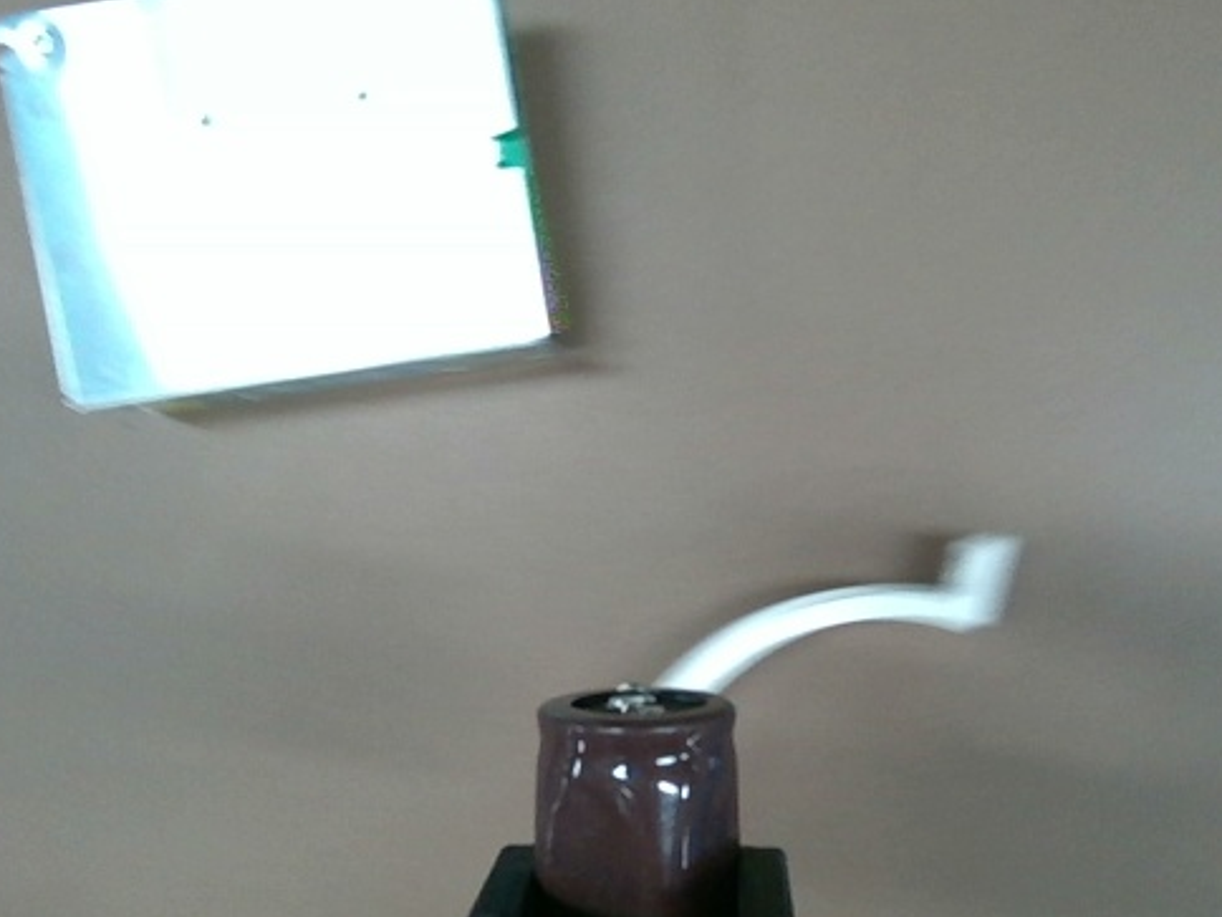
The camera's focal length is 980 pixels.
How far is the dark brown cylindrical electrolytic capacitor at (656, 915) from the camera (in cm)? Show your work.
Physical size ≈ 2.6 cm
Endpoints: (554, 915), (733, 915)
Size in the image = 733 − 554 = 179 px
Distance = focal length × physical size / size in the image = 980 × 2.6 / 179 = 14.2 cm
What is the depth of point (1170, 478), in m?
0.285
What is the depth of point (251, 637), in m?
0.304
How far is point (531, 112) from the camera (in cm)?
27.9
